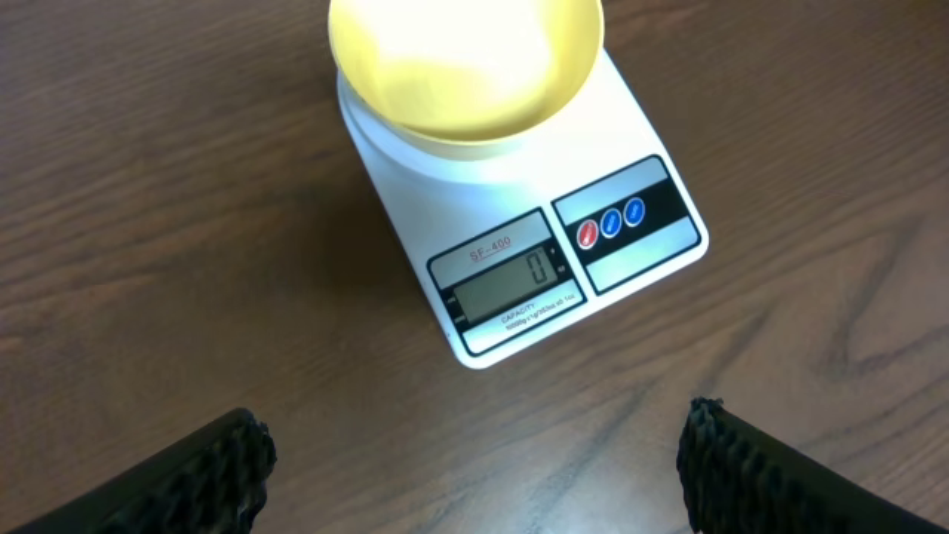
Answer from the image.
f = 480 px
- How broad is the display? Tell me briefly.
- Looks like 0.020 m.
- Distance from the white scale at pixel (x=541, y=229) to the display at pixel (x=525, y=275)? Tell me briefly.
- 0.026 m
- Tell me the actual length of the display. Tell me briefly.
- About 0.052 m, I think.
